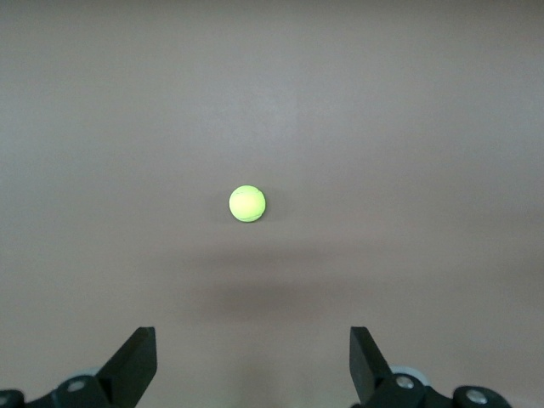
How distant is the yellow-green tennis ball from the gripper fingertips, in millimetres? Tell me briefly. Something like 434 millimeters.
